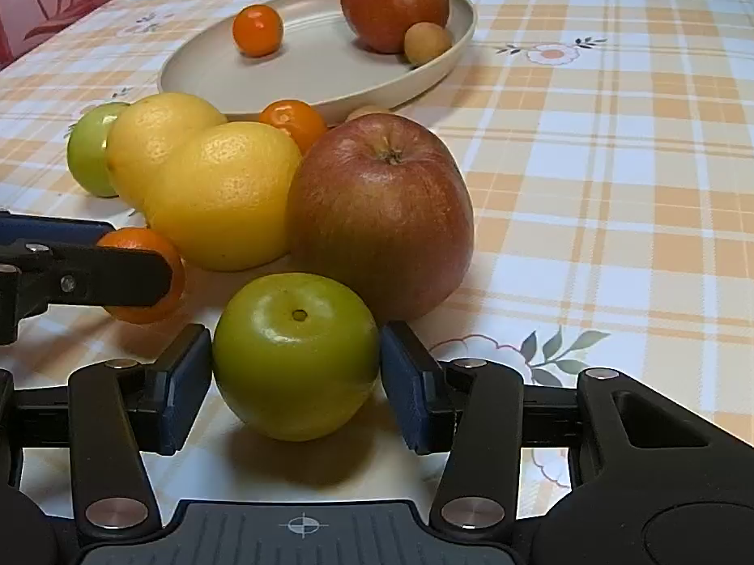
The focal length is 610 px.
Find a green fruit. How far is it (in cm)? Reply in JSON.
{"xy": [296, 354], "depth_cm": 12.8}
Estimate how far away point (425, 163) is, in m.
0.176
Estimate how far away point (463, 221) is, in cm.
17.2
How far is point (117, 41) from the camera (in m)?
0.555
